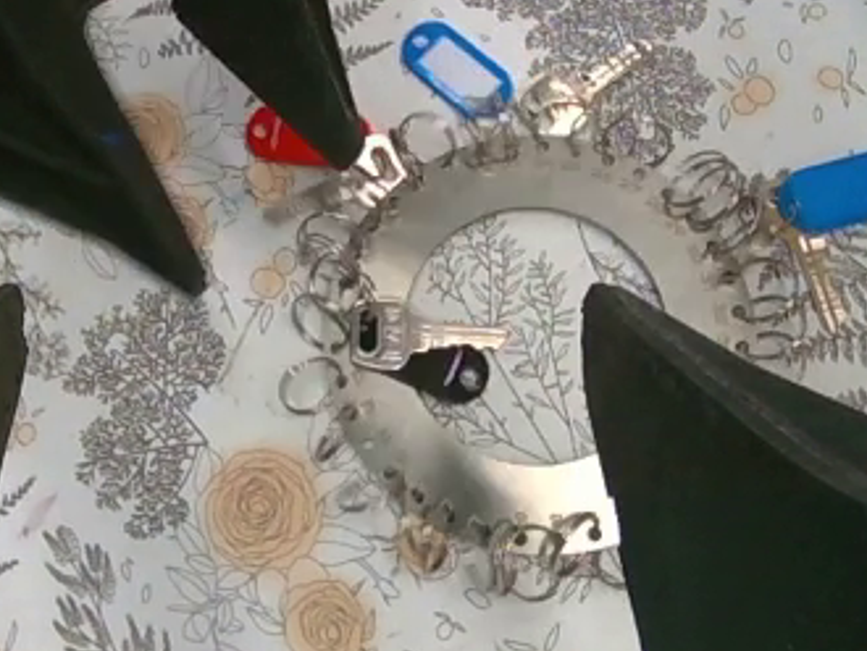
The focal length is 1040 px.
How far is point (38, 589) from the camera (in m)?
0.348
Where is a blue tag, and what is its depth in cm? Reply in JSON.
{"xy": [842, 192], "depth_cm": 33.6}
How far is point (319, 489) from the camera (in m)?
0.341
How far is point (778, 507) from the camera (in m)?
0.087
